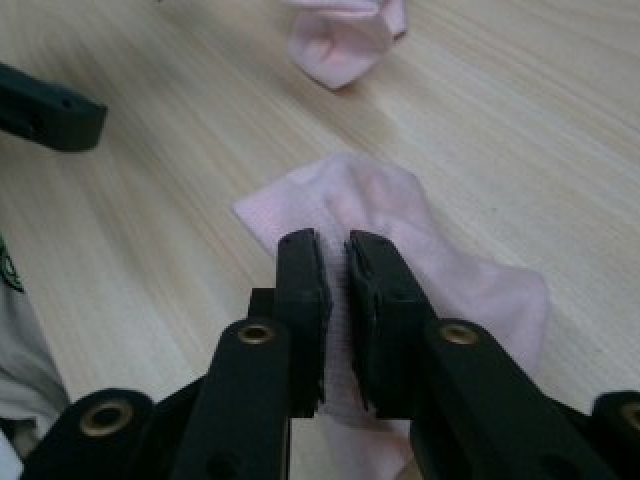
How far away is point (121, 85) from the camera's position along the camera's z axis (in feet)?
0.72

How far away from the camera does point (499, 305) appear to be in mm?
99

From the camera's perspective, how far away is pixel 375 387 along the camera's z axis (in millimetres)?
75

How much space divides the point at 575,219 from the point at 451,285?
8.1 cm

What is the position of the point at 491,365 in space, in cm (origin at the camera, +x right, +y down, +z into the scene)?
(2.3, 1.7, 6.1)

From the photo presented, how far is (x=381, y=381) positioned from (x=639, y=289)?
0.11m

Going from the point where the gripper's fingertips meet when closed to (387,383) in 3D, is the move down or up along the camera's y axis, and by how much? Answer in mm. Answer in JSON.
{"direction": "down", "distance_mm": 18}

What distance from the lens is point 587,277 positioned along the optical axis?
146mm

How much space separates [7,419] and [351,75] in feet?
0.77

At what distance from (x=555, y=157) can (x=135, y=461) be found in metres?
0.17

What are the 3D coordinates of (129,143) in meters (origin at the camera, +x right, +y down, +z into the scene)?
(-0.091, -0.046, 0.202)

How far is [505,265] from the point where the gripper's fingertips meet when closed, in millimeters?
71

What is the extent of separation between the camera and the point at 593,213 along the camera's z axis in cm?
15.4

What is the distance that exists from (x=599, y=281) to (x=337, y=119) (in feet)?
0.37

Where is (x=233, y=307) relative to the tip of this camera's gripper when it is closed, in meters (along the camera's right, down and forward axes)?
(-0.034, 0.018, 0.047)

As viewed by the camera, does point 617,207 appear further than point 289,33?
No

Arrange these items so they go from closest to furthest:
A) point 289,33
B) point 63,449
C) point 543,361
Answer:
point 63,449 → point 543,361 → point 289,33

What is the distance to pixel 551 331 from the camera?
14.0 centimetres

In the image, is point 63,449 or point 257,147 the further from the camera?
point 257,147

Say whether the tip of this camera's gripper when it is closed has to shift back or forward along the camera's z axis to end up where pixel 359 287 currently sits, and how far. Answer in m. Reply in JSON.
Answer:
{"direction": "back", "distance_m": 0.031}

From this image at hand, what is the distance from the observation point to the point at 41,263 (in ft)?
0.59

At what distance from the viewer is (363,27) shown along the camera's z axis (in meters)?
0.16

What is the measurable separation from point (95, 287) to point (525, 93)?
191 mm

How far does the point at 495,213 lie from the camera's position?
0.523 ft

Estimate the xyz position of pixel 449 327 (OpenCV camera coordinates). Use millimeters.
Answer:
(20, 14, 70)

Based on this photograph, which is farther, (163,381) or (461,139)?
(461,139)

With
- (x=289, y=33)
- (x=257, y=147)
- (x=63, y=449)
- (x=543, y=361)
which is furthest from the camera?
(x=289, y=33)
